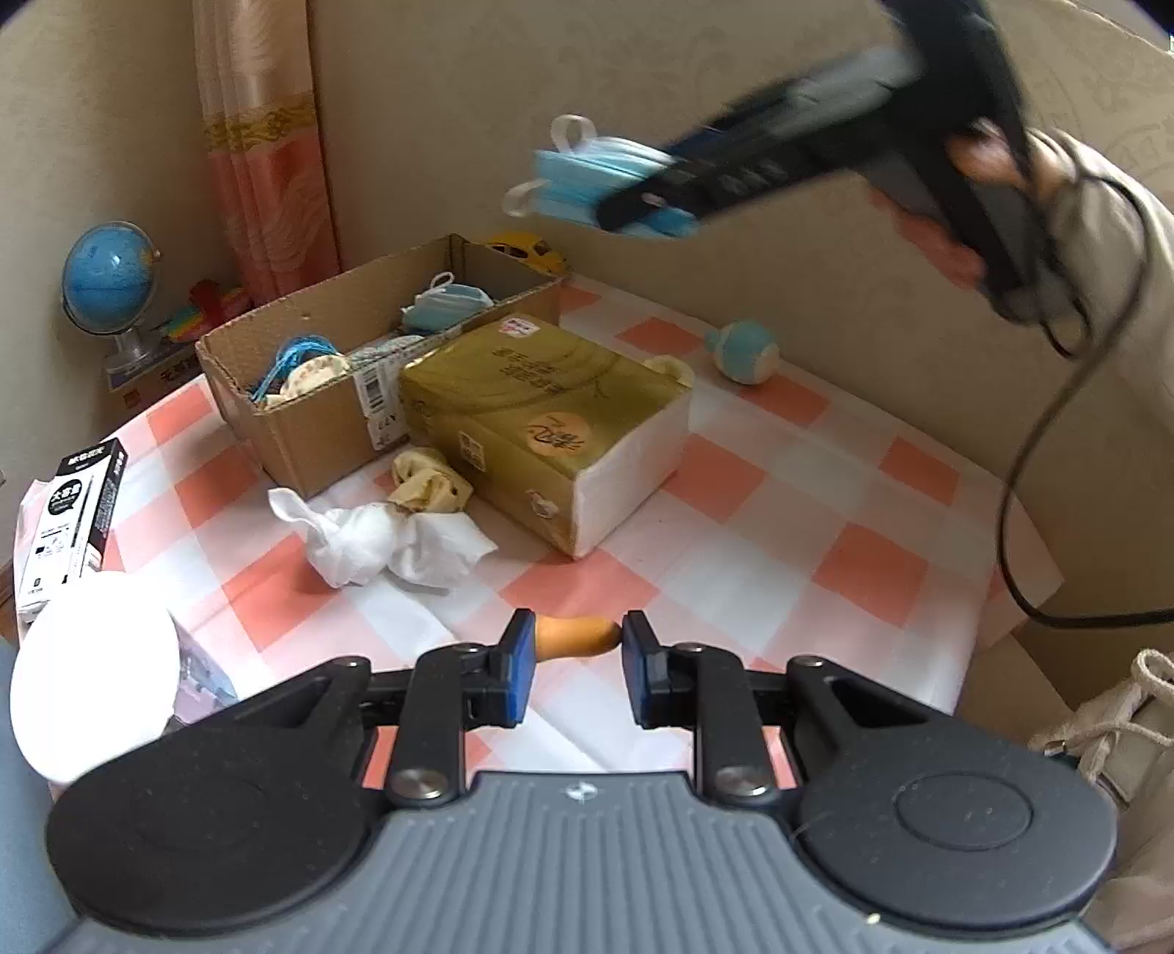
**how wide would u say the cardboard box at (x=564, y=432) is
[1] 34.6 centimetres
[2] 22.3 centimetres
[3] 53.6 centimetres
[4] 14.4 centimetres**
4

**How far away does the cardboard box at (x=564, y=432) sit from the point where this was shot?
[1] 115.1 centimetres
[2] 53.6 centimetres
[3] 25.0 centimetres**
3

